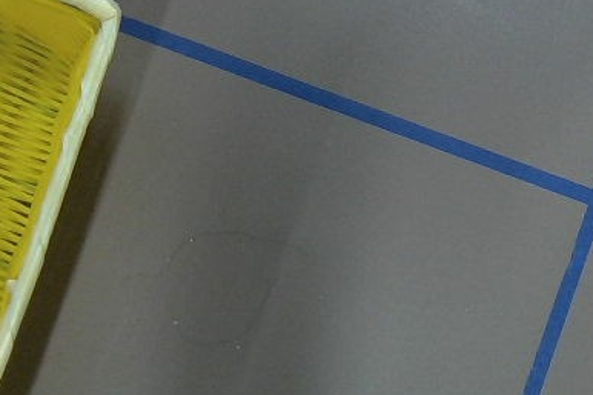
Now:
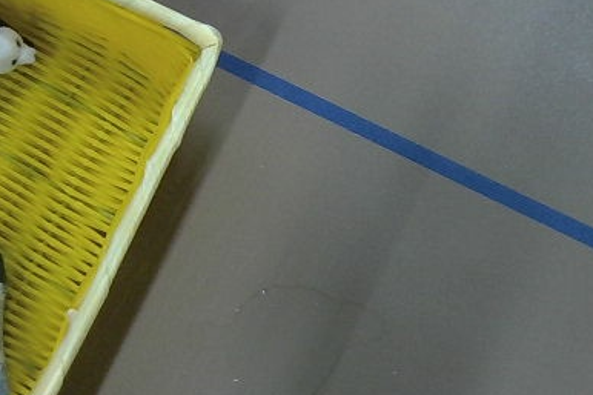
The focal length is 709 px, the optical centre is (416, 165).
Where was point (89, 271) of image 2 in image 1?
[20, 241]
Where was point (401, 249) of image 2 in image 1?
[316, 187]
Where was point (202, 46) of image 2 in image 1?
[101, 19]
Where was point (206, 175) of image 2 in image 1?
[121, 138]
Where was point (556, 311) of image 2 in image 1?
[460, 226]
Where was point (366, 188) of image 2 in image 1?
[277, 134]
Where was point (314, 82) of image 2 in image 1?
[215, 37]
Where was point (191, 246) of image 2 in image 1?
[116, 206]
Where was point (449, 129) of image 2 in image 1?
[349, 72]
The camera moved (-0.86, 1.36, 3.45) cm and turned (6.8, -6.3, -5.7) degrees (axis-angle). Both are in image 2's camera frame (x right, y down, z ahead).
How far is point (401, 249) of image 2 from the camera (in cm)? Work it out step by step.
Same point in image 1: (316, 187)
Lens distortion: small
Without the rotation = (316, 187) rotated by (-6.8, 6.3, 5.7) degrees = (388, 265)
Shift in y = 265 − 249 = 16 px
Pixels from centre = 265 − 165 = 100 px
Depth = (focal length × move down − pixels from centre × move ahead) ÷ shift = (709 × 1.36 − 100 × 3.45) ÷ 16 = (964.24 − 345) ÷ 16 = 619.24 ÷ 16 = 38.7 cm
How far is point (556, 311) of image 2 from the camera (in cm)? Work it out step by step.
Same point in image 1: (460, 226)
Lens distortion: small
Without the rotation = (460, 226) rotated by (-6.8, 6.3, 5.7) degrees = (530, 322)
Shift in x = 530 − 556 = -26 px
Pixels from centre = 530 − 416 = 114 px
Depth = (focal length × move right − pixels from centre × move ahead) ÷ shift = (709 × (-0.86) − 114 × 3.45) ÷ (-26) = (-609.74 − 393.3) ÷ (-26) = -1003.04 ÷ (-26) = 38.6 cm
